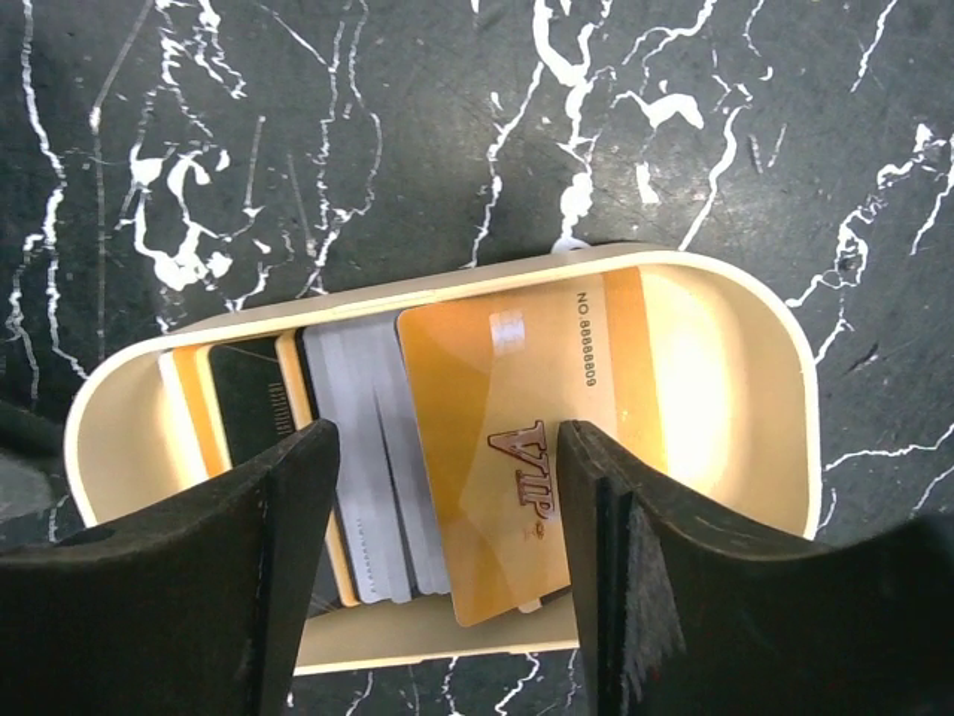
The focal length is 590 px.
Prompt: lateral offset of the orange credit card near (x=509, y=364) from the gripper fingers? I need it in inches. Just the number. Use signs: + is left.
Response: -0.6

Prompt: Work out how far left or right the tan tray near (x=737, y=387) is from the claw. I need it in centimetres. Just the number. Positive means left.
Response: -8.5

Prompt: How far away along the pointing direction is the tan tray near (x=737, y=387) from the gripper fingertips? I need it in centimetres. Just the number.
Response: 2.1

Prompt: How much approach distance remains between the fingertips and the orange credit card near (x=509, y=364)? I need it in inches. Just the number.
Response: 0.2

